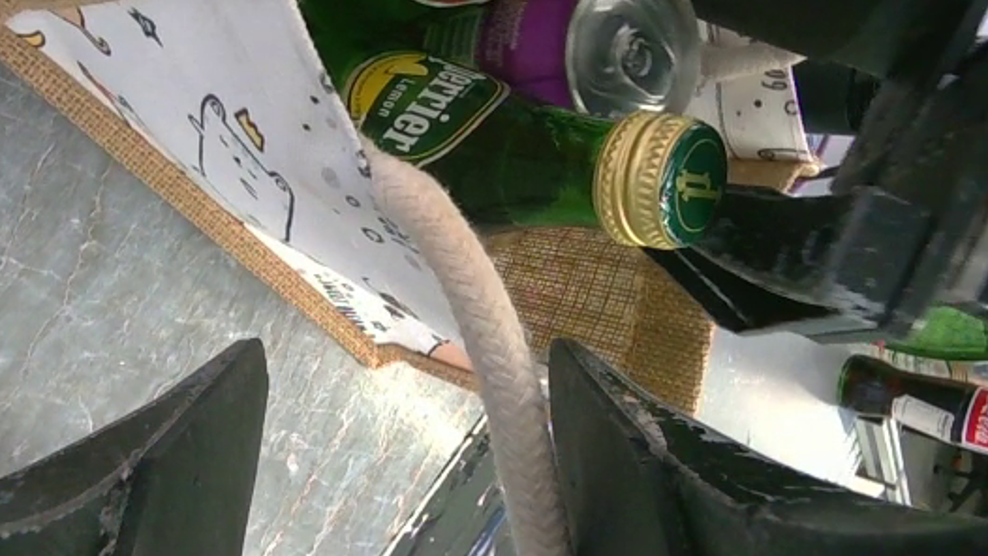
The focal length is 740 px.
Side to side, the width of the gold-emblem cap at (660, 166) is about 26 millimeters.
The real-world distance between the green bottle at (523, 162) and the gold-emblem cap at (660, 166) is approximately 34 millimeters.
